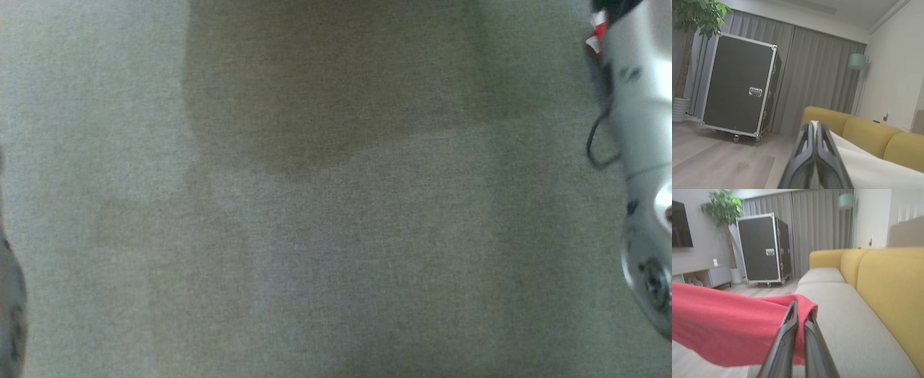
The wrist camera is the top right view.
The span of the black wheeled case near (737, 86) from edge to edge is 0.7m.
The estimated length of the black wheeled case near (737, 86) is 1.2m.
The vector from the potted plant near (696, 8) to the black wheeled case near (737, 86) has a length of 1.2m.
